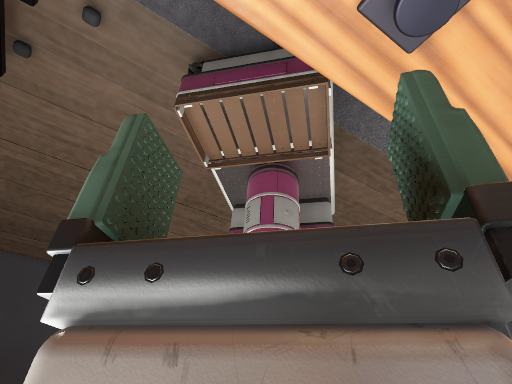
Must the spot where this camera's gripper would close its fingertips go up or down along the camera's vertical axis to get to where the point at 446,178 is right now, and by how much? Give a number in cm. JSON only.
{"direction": "down", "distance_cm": 2.2}

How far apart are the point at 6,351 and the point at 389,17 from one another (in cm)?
339.3

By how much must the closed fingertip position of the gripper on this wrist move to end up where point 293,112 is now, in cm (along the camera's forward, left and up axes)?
(94.3, -12.4, 25.2)

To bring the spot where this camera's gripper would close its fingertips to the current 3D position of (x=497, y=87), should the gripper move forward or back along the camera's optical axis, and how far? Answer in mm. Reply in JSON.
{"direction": "forward", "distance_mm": 312}

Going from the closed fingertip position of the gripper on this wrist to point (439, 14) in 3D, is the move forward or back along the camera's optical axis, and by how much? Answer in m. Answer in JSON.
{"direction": "forward", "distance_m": 0.205}

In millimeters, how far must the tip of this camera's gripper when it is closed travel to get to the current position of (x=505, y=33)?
430

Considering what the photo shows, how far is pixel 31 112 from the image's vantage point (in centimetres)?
147.5

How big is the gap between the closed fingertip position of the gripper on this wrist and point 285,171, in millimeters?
1152

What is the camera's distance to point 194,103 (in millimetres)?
1009

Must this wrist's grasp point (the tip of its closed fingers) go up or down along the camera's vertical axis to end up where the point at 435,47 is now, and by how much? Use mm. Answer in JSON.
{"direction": "up", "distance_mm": 162}

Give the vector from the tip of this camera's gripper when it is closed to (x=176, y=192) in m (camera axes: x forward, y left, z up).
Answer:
(0.014, 0.044, -0.026)

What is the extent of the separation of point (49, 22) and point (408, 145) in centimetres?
144.1

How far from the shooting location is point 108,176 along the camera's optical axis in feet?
0.338

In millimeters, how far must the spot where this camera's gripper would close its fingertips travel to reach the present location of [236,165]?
1124

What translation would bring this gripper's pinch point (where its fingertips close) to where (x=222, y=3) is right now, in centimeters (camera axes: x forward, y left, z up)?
(24.0, 4.7, 20.1)

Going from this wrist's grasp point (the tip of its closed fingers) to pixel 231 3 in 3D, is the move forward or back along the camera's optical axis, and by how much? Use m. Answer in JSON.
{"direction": "forward", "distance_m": 0.239}

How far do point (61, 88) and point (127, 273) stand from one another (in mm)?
1603

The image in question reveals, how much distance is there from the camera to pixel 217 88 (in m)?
1.024

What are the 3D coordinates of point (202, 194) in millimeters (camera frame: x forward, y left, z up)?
(1949, 339, -16)

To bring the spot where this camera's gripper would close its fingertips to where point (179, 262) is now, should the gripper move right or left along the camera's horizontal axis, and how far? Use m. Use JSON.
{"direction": "left", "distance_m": 0.024}
